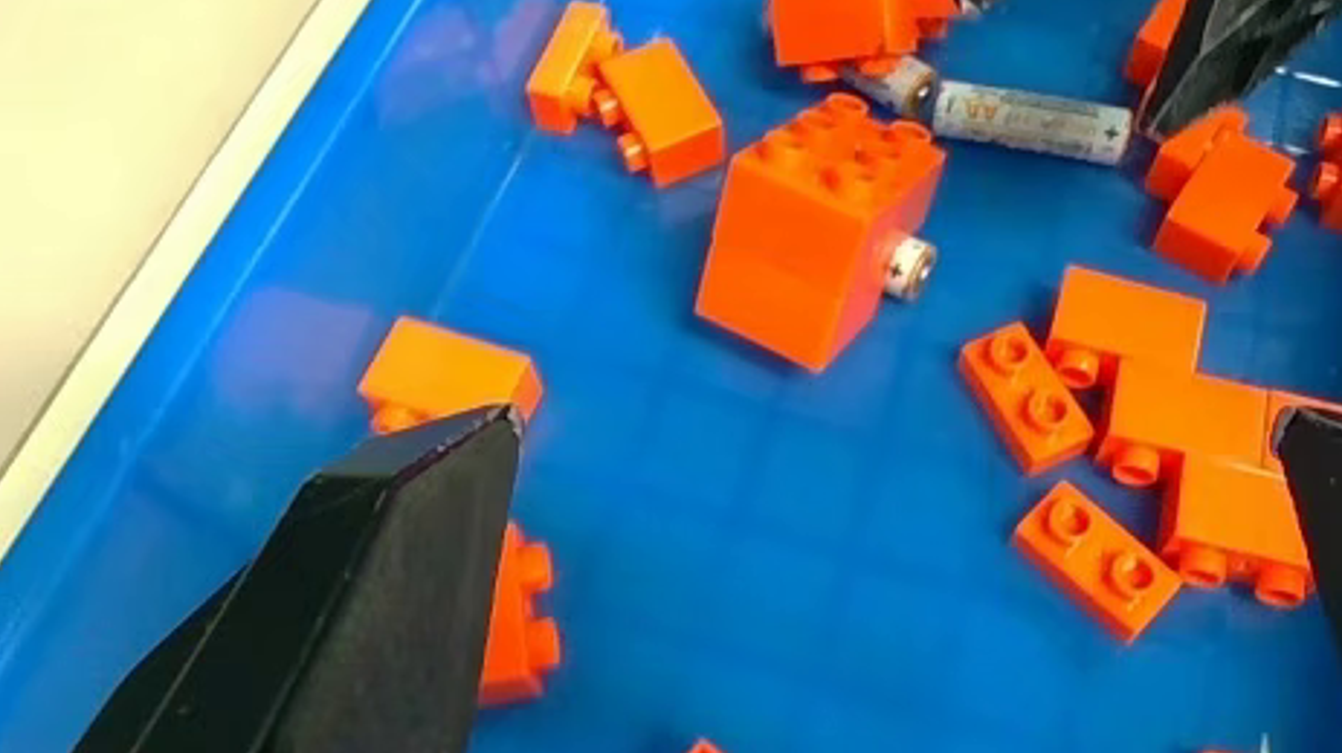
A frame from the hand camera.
What's the minimum gripper opening that fits around the large orange brick (centimetres)? Reply in plain English.
Answer: 3.6 centimetres, roughly.
How long is the large orange brick in reality (centimetres)? Reply in plain English.
Answer: My estimate is 5.3 centimetres.
